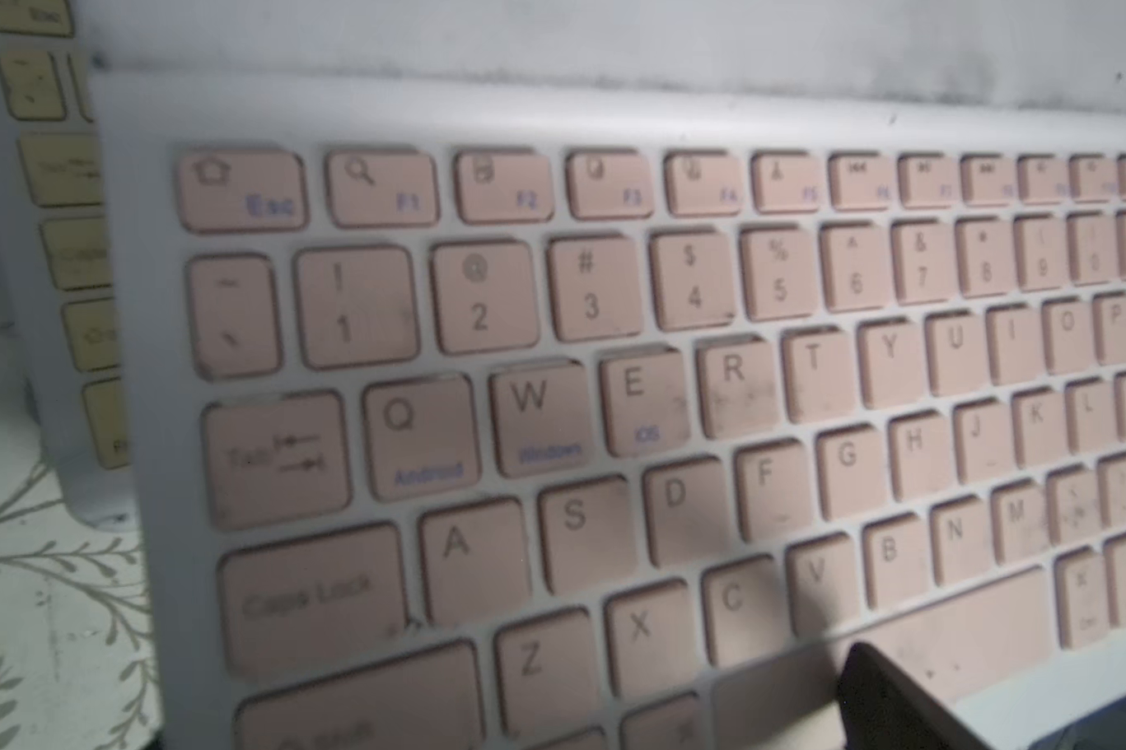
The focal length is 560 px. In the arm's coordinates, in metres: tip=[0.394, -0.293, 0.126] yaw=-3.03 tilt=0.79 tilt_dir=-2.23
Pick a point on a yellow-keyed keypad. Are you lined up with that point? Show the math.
Yellow-keyed keypad: pixel (30, 84)
Spot straight below the gripper: (560, 673)
Gap right in the image ≈ -0.085 m
Gap up in the image ≈ 0.110 m
Image right, in the arm's axes = (cos(yaw), sin(yaw)) = (cos(-3.03), sin(-3.03)) = (-0.994, -0.111)
Image up, in the arm's axes = (-sin(yaw), cos(yaw)) = (0.111, -0.994)
Move = gap right × image right + gap up × image up = -0.085 × (-0.994, -0.111) + 0.110 × (0.111, -0.994) = (0.097, -0.100) m
New position = tip + move = (0.394, -0.293) + (0.097, -0.100) = (0.491, -0.393) m
Length of the move = √(0.097² + (-0.100)²) = 0.139 m
Lined up (within 0.02 m)? 0.139 ≥ 0.02, so no
